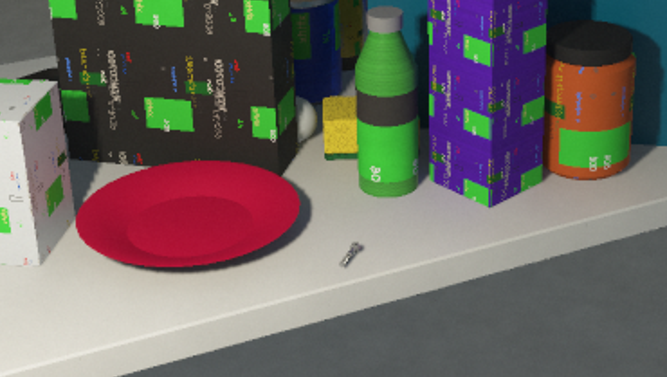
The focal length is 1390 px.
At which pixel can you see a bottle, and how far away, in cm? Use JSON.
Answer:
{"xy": [386, 109], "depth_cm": 117.5}

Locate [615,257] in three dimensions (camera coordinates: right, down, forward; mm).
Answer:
(560, 137, 2733)

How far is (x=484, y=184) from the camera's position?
3.887 feet

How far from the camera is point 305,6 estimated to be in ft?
4.399

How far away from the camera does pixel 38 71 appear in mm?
1497

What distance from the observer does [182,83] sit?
123.5cm

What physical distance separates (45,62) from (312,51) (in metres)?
0.327

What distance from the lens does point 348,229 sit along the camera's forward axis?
45.95 inches

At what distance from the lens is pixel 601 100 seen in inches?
46.65

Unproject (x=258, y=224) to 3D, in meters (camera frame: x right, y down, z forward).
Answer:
(-0.062, 0.030, 1.169)

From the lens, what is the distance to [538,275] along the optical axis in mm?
2687

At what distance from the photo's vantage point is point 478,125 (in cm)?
116.4

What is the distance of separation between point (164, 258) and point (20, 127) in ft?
0.496

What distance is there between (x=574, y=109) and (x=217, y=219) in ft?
1.050
